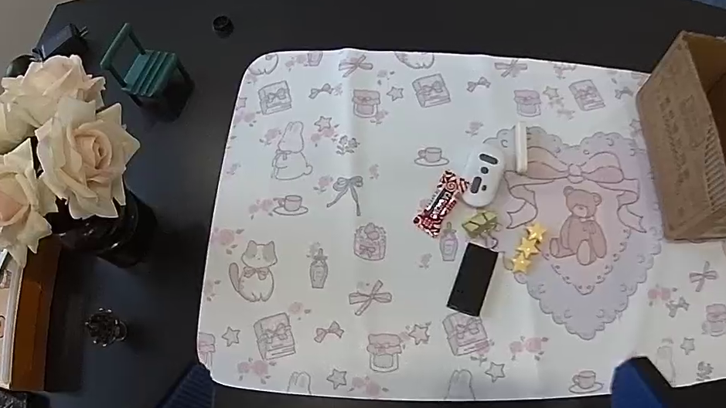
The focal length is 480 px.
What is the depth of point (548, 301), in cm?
45.6
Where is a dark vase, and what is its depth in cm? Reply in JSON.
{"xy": [121, 239], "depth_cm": 41.2}
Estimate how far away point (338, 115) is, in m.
0.519
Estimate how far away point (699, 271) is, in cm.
46.9
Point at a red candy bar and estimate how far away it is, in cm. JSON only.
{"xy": [451, 187], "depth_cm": 47.7}
